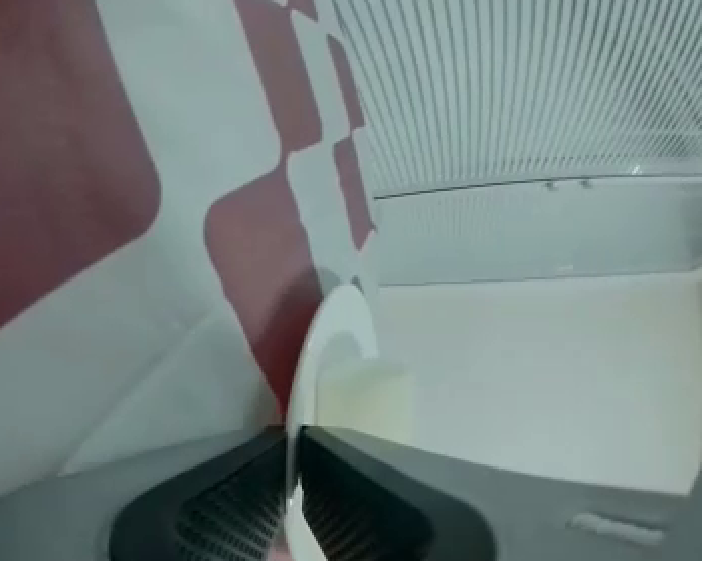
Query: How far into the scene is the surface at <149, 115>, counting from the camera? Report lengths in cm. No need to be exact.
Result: Roughly 6 cm.
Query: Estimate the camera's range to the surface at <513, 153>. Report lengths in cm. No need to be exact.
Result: I'd say 70 cm.
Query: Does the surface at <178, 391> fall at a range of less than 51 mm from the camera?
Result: Nope.
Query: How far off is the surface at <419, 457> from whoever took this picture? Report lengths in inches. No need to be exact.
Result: About 3 in from the camera.
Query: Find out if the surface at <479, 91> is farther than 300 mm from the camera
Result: Yep.
